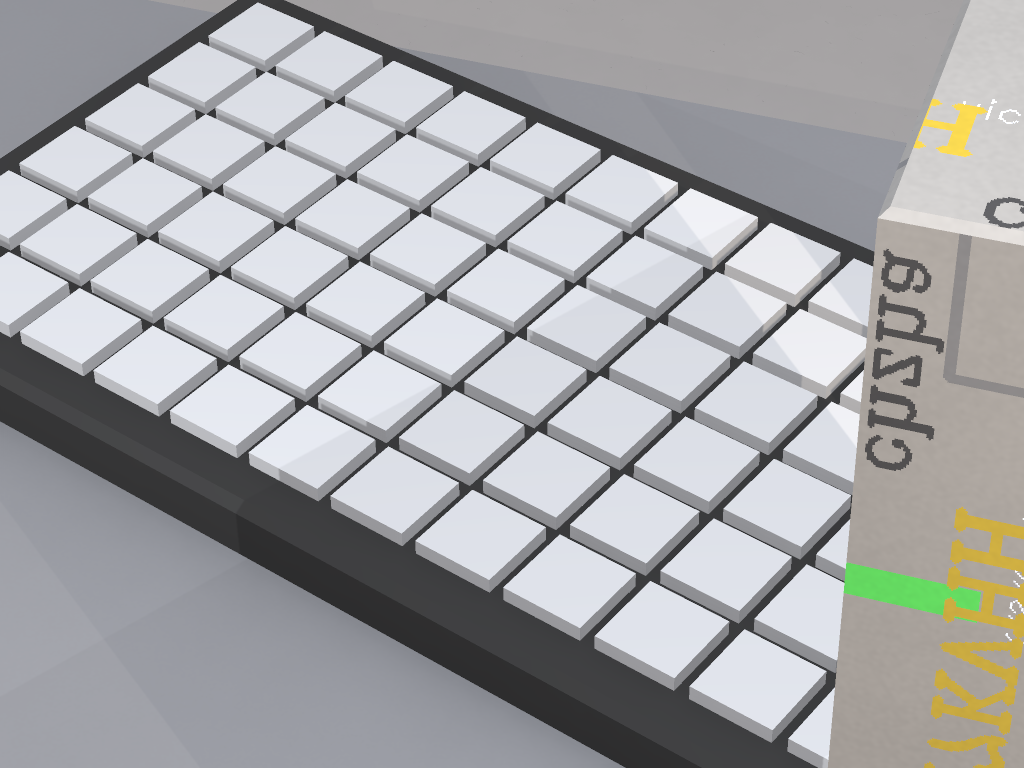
Question: Distance from camera: which is greater, point (95, 639) or point (1023, 513)?
Options: point (95, 639) | point (1023, 513)
Answer: point (95, 639)

Question: How far off is the keyboard located at (456, 377) from whoever took this picture?
Options: 141.8 cm | 51.3 cm | 85.3 cm
Answer: 51.3 cm

Question: how far is point (317, 648) from the keyboard located at (456, 377) in real life
Options: 9.9 cm | 6.1 cm
Answer: 6.1 cm

